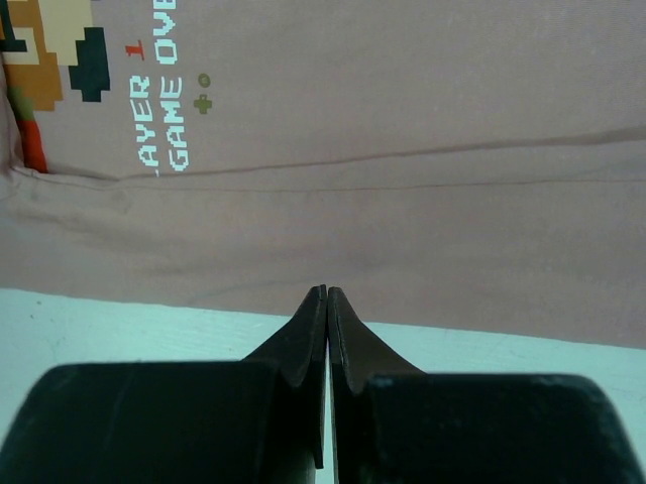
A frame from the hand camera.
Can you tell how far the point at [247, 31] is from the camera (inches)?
8.2 inches.
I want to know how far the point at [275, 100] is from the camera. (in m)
0.214 metres.
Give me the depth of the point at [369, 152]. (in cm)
21.2 centimetres.
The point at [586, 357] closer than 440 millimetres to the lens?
Yes.
